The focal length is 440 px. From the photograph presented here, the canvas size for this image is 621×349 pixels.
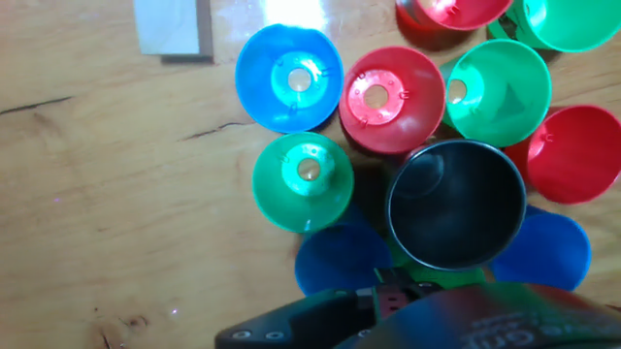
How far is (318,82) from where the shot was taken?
0.40 metres

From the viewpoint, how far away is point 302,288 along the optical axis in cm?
33.7

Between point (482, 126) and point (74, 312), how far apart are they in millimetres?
436

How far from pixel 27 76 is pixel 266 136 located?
0.723 ft

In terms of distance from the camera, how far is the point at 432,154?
0.41 m

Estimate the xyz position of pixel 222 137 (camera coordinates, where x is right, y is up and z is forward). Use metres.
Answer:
(-0.088, 0.037, 0.412)

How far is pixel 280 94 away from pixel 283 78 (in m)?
0.01

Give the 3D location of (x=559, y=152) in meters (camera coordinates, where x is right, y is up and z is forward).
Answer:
(0.219, 0.022, 0.398)

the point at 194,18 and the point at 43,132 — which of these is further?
the point at 43,132

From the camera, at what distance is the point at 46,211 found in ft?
1.39

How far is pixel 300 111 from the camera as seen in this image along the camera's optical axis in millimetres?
395

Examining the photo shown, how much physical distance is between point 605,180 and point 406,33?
0.660 feet

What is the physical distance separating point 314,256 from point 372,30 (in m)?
0.21

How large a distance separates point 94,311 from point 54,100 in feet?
0.70

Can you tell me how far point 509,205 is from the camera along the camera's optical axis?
304 mm

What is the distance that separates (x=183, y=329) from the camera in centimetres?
45.4

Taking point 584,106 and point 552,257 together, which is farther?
point 552,257

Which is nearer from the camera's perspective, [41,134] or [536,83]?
[536,83]

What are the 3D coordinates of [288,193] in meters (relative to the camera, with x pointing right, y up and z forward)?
(-0.026, -0.016, 0.406)

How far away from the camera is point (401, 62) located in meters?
0.35

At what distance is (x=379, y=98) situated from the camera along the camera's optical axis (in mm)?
405
